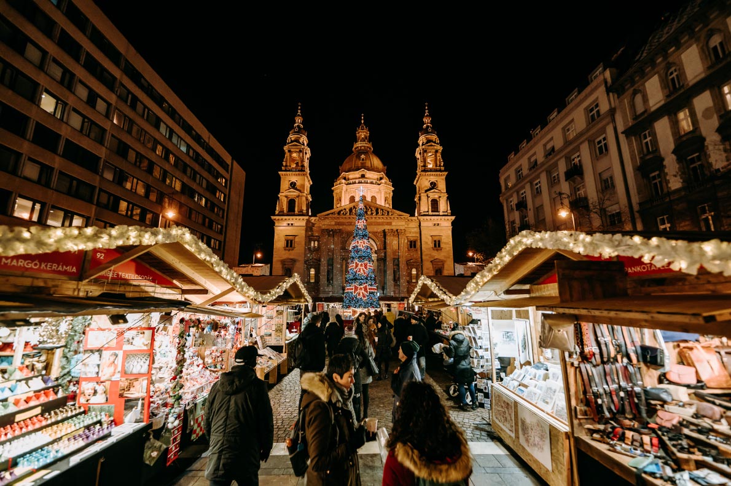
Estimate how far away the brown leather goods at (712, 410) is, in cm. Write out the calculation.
Edge pixels: (695, 405), (723, 415)
Real span ≈ 33.7 cm
Span in the image = sqrt((723 - 695)^2 + (415 - 405)^2) = 30 px
Focal length ≈ 300 px
Distance from the camera = focal length * real span / span in the image = 300 * 33.7 / 30 = 337.0 cm
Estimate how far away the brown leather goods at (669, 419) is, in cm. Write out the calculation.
Edge pixels: (656, 413), (680, 420)
Real span ≈ 31.1 cm
Span in the image = sqrt((680 - 656)^2 + (420 - 413)^2) = 25 px
Distance from the camera = focal length * real span / span in the image = 300 * 31.1 / 25 = 373.2 cm
